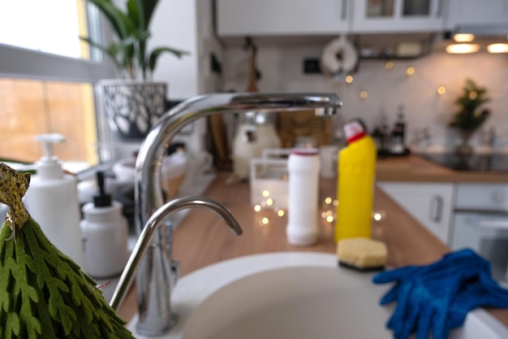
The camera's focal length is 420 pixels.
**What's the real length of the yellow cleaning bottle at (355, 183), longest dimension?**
23.7 centimetres.

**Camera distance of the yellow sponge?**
79.3 centimetres.

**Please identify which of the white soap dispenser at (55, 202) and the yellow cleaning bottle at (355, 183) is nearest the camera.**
The white soap dispenser.

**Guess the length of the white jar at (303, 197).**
20.5 centimetres.

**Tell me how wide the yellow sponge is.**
6.2 centimetres.

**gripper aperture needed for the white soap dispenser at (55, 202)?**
7.2 centimetres.

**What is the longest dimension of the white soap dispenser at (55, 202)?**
20.0 centimetres.

